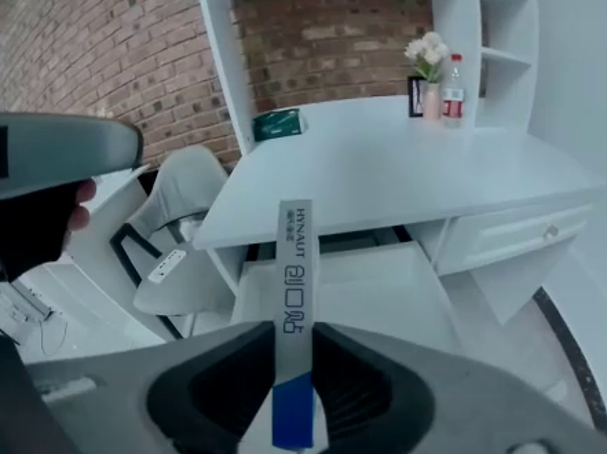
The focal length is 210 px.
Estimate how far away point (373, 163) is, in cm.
39.7
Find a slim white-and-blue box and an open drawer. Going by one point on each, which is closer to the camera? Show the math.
Slim white-and-blue box: pixel (292, 277), depth ≈ 10.8 cm
Open drawer: pixel (377, 292), depth ≈ 38.6 cm
Comparison: 10.8 < 38.6
Answer: slim white-and-blue box
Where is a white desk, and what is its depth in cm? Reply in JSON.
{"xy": [405, 175], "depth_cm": 34.0}
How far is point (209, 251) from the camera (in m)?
0.312
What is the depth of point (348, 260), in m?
0.377
